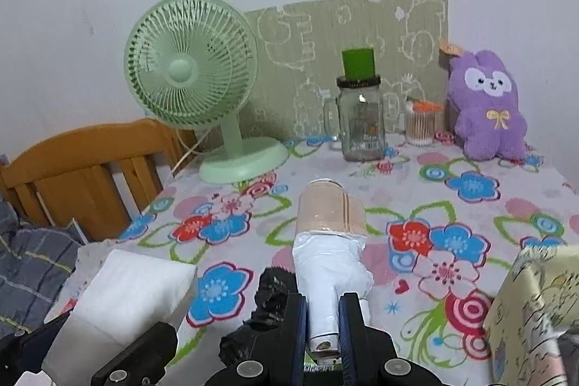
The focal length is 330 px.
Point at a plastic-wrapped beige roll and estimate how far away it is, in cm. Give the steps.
Pixel: (330, 222)
Edges: (296, 273), (362, 265)
Span in the image = sqrt((362 - 296)^2 + (273 - 265)^2) = 66 px
Physical span: about 2.9 cm
Distance = focal length * physical span / span in the image = 330 * 2.9 / 66 = 14.5 cm
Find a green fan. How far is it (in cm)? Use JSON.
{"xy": [193, 49], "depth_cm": 38.8}
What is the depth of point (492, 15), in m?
0.491
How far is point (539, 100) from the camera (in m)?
0.565
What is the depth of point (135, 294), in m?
0.129
